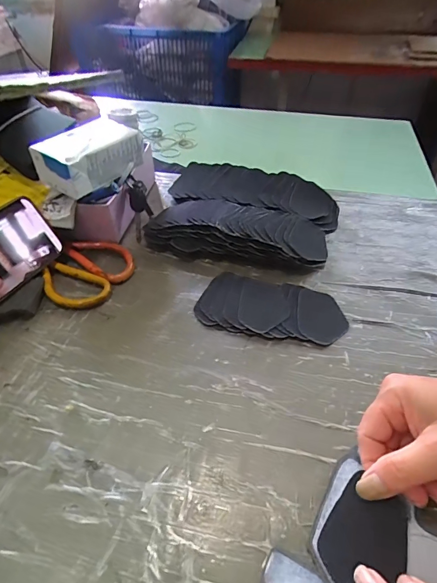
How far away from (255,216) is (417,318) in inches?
8.36

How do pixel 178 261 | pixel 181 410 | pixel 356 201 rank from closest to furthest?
pixel 181 410, pixel 178 261, pixel 356 201

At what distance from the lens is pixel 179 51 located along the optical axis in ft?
3.646

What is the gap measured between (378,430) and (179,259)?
28.3 cm

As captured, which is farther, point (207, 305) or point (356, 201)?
point (356, 201)

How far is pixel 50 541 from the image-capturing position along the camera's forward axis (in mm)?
251

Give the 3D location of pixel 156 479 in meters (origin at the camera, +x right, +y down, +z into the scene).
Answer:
(-0.047, 0.142, 0.276)

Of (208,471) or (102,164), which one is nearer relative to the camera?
(208,471)

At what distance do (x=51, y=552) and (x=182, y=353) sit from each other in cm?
17.6

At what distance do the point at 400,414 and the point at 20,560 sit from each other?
273 mm

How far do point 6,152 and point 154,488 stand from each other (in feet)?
1.324

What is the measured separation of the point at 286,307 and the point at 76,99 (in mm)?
688

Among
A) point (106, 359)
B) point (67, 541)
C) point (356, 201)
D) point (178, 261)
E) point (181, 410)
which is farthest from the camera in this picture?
point (356, 201)

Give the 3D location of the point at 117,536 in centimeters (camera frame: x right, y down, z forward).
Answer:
(-6.9, 16.8, 25.2)

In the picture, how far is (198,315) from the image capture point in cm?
38.5

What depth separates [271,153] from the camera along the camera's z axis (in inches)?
41.83

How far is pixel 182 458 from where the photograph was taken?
288mm

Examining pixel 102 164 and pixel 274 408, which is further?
pixel 102 164

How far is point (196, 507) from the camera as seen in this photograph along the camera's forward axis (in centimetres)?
26.4

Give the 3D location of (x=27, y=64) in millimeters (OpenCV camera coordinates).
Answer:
(-817, -969, 1569)

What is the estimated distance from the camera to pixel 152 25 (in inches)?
43.57

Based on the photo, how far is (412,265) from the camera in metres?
0.442

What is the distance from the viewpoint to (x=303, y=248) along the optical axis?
1.416ft
